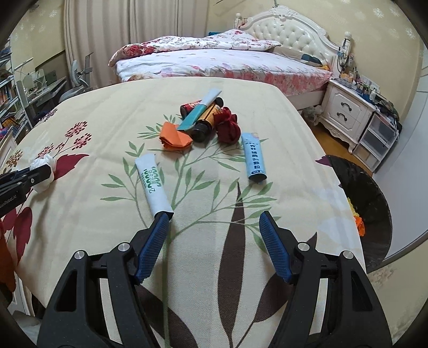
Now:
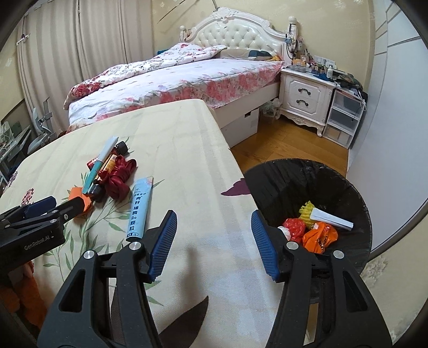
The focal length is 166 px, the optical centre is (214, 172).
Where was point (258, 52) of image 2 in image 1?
[310, 57]
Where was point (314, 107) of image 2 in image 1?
[352, 124]
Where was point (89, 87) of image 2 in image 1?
[142, 49]
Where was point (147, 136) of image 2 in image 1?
[238, 101]
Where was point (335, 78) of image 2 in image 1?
[376, 102]
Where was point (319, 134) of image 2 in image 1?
[350, 151]
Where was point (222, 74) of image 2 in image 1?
[279, 69]
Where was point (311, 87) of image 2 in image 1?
[353, 104]
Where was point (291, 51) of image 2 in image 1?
[341, 65]
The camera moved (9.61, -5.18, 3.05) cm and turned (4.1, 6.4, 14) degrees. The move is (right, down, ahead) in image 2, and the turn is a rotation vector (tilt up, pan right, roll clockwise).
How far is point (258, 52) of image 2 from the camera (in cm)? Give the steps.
Match in image 1: (310, 57)
Lens distortion: too large to triangulate
Depth by eye ≈ 129.8 cm
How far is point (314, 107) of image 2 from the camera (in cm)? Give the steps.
Match in image 1: (352, 124)
Lens distortion: too large to triangulate
Depth by eye ≈ 123.2 cm
